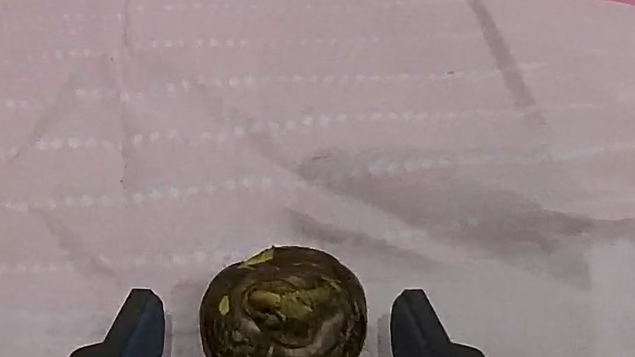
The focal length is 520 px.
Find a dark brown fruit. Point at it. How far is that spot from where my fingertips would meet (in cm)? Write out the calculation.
Where the fingertips would meet: pixel (279, 303), depth ≈ 13.1 cm
Dark brown fruit: pixel (281, 315), depth ≈ 11.0 cm
Forward = object depth - fingertip depth = 11.0 - 13.1 = -2.1 cm
Right of the fingertips ≈ 0.0 cm
Down from the fingertips ≈ -0.3 cm
Distance = sqrt(forward^2 + right^2 + down^2) = sqrt((-2.1)^2 + 0.0^2 + (-0.3)^2) = 2.1 cm
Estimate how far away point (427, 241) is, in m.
0.147
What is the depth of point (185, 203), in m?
0.149
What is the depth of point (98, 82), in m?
0.169
